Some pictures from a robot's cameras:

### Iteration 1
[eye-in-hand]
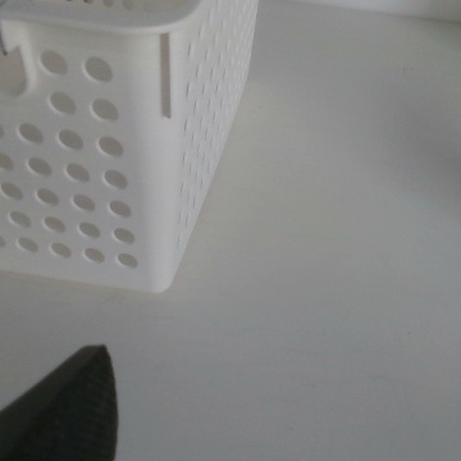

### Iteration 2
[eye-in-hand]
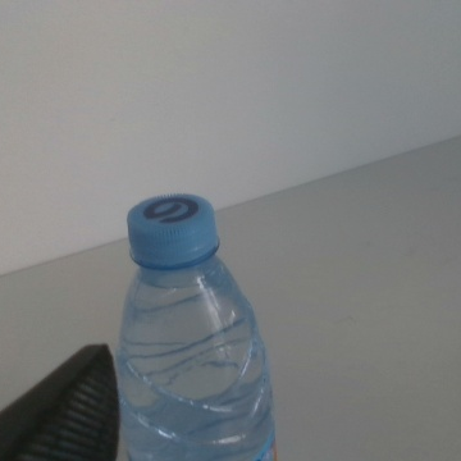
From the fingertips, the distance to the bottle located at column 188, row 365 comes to 10.9 cm.
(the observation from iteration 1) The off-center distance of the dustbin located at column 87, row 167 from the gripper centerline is 7.9 cm left.
